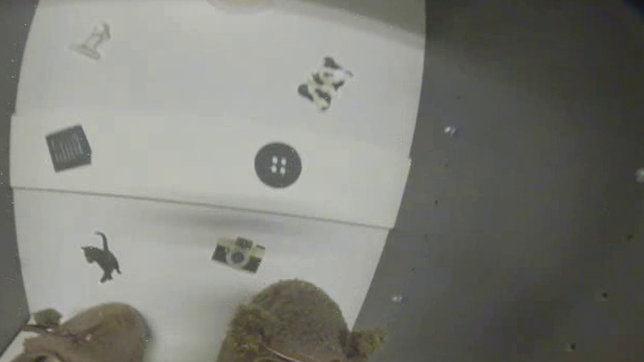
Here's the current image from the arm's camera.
> Determine whether pixel (x=291, y=64) is positioned at a distance of less than 140 millimeters from the camera. Format: JSON
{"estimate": false}
> how far away is pixel (x=7, y=198) from the camera in this shot
In mm, please. Format: JSON
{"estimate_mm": 196}
> So which is further, pixel (x=185, y=258) or pixel (x=493, y=340)? Format: JSON
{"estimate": "pixel (x=185, y=258)"}
